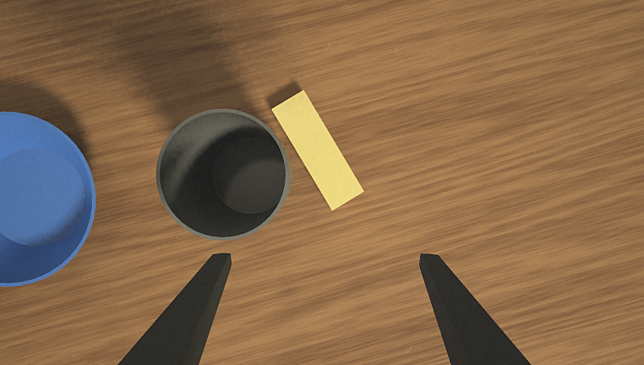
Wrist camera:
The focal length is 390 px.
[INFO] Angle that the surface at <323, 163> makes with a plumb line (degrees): 90
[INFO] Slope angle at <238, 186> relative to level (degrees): 0
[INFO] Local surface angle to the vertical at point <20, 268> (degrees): 36
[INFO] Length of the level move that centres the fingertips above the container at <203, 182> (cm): 5.3
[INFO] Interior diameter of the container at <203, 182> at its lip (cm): 5.4
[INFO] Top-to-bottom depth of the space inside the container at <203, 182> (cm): 8.2
